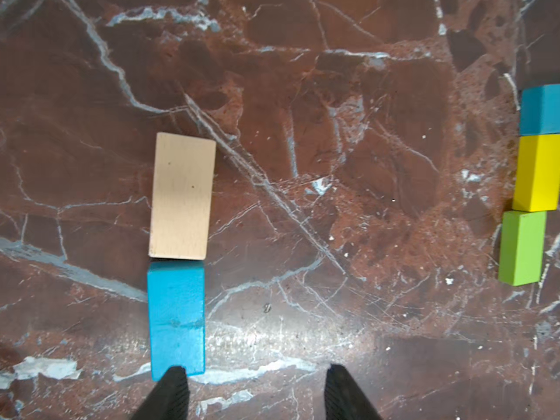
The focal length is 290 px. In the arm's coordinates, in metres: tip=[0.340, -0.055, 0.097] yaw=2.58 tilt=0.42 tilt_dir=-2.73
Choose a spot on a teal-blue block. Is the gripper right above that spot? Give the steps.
Teal-blue block: pixel (175, 278)
Where the gripper would land: (222, 286)
Gap right in the picture ≈ -0.026 m
Gap up in the picture ≈ 0.012 m
Picture right, in the arm's axes = (cos(yaw), sin(yaw)) = (cos(2.58), sin(2.58)) = (-0.846, 0.533)
Picture up, in the arm's axes = (-sin(yaw), cos(yaw)) = (-0.533, -0.846)
Move = gap right × picture right + gap up × picture up = -0.026 × (-0.846, 0.533) + 0.012 × (-0.533, -0.846) = (0.016, -0.024) m
Goal = tip + move = (0.340, -0.055) + (0.016, -0.024) = (0.356, -0.079) m
Length of the move = √(0.016² + (-0.024)²) = 0.029 m
Lined up (within 0.02 m)? 0.029 ≥ 0.02, so no
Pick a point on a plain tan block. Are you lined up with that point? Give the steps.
Plain tan block: pixel (184, 165)
Where the gripper would land: (222, 286)
Gap right in the picture ≈ -0.020 m
Gap up in the picture ≈ 0.067 m
Picture right, in the arm's axes = (cos(yaw), sin(yaw)) = (cos(2.58), sin(2.58)) = (-0.846, 0.533)
Picture up, in the arm's axes = (-sin(yaw), cos(yaw)) = (-0.533, -0.846)
Move = gap right × picture right + gap up × picture up = -0.020 × (-0.846, 0.533) + 0.067 × (-0.533, -0.846) = (-0.019, -0.067) m
Goal = tip + move = (0.340, -0.055) + (-0.019, -0.067) = (0.321, -0.122) m
Length of the move = √((-0.019)² + (-0.067)²) = 0.070 m
Lined up (within 0.02 m)? 0.070 ≥ 0.02, so no
